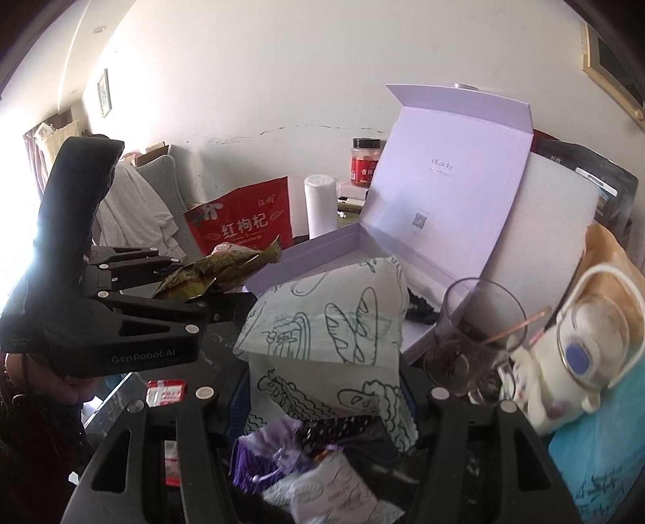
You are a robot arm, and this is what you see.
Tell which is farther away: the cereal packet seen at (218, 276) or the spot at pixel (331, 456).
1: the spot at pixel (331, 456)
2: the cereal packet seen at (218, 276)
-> 1: the spot at pixel (331, 456)
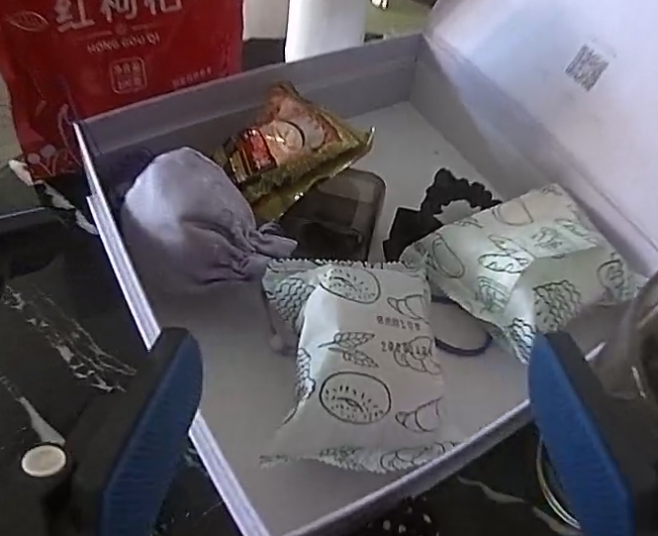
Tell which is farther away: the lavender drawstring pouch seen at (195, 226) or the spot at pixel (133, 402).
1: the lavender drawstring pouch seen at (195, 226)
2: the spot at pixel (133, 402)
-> 1: the lavender drawstring pouch seen at (195, 226)
